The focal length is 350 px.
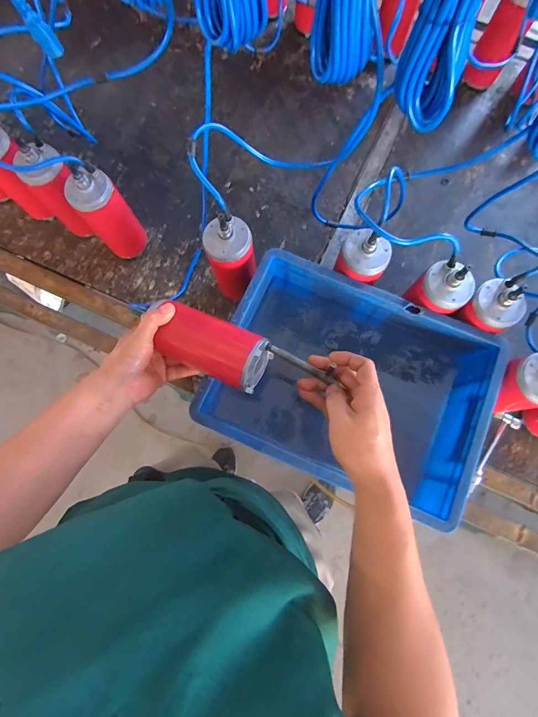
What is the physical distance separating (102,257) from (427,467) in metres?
0.73

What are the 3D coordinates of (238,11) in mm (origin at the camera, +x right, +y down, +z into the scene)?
(-35, -391, 391)

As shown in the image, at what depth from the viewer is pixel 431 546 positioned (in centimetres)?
124.5

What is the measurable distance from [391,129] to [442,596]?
147.6 centimetres

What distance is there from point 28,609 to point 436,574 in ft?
4.66

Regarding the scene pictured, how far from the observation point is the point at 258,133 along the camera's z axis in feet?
2.53

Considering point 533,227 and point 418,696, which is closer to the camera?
point 418,696

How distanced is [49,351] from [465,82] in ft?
5.25

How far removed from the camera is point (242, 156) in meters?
0.75

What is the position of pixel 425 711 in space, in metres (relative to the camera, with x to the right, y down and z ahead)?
(0.129, 0.292, 0.287)

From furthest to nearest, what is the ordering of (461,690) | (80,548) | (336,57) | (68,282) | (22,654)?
(461,690)
(68,282)
(336,57)
(80,548)
(22,654)

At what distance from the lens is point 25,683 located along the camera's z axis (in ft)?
0.56

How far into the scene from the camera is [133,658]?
0.630 ft

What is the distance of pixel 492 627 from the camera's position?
121.2 centimetres

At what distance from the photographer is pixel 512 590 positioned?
48.54 inches

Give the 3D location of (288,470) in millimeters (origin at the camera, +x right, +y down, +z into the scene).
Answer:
(76, 431, 1338)

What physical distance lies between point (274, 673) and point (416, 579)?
17.1cm

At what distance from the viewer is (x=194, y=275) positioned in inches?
27.36

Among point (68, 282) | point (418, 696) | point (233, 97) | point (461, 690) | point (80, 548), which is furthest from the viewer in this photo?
point (461, 690)

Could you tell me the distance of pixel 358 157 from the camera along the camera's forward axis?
0.75 metres

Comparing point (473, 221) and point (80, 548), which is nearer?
point (80, 548)

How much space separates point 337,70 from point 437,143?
471 mm

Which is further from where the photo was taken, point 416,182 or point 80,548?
point 416,182
